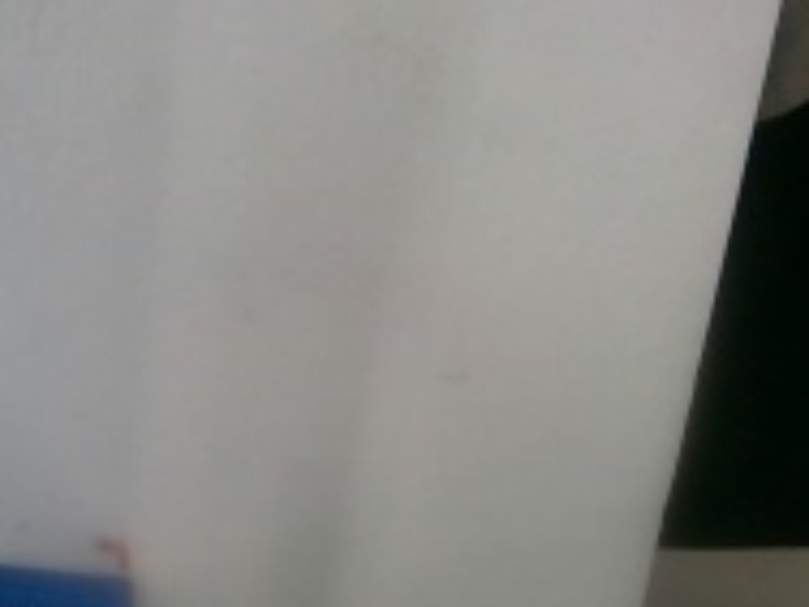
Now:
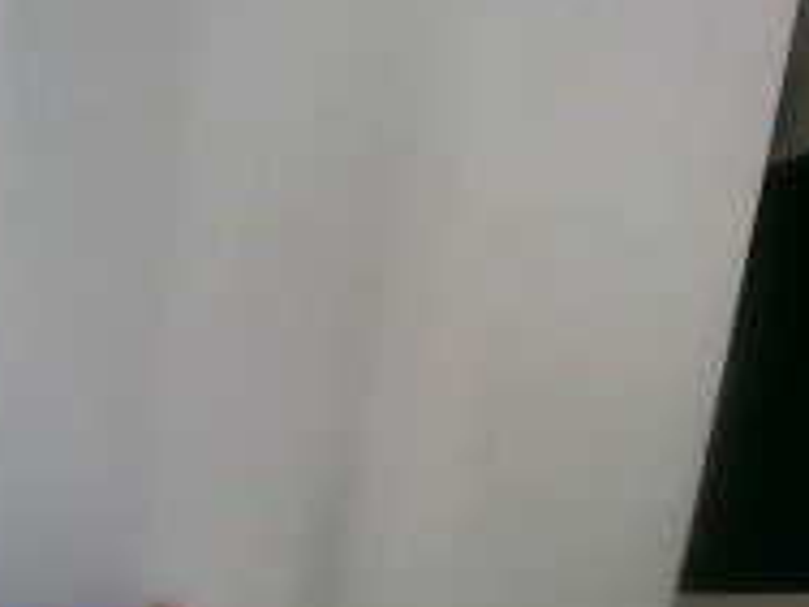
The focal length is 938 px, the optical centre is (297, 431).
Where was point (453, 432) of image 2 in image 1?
[426, 355]
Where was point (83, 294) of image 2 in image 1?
[22, 197]
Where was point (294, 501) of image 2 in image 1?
[253, 429]
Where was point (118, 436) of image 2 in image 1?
[61, 356]
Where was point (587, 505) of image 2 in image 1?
[568, 437]
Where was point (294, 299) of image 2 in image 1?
[254, 204]
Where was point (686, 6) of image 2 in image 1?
out of view
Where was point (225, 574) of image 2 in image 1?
[178, 509]
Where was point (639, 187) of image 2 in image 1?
[630, 85]
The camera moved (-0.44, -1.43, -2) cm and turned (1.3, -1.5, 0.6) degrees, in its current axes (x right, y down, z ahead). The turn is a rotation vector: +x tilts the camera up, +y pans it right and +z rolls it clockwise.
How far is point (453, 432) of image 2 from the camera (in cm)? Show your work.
Same point in image 1: (426, 355)
Lens distortion: small
Without the rotation = (426, 355) rotated by (-1.3, 1.5, -0.6) degrees = (450, 375)
Disparity in y = 375 - 432 = -57 px
Pixels from centre = 375 - 431 = -56 px
Depth = (focal length * move down - pixels from centre * move ahead) / disparity = (938 * (-1.43) - (-56) * (-2)) / (-57) = (-1341.34 - 112) / (-57) = -1453.34 / (-57) = 25.5 cm
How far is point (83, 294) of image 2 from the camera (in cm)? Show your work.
Same point in image 1: (22, 197)
Lens distortion: small
Without the rotation = (22, 197) rotated by (-1.3, 1.5, -0.6) degrees = (48, 224)
Disparity in y = 224 - 294 = -70 px
Pixels from centre = 224 - 431 = -207 px
Depth = (focal length * move down - pixels from centre * move ahead) / disparity = (938 * (-1.43) - (-207) * (-2)) / (-70) = (-1341.34 - 414) / (-70) = -1755.34 / (-70) = 25.1 cm
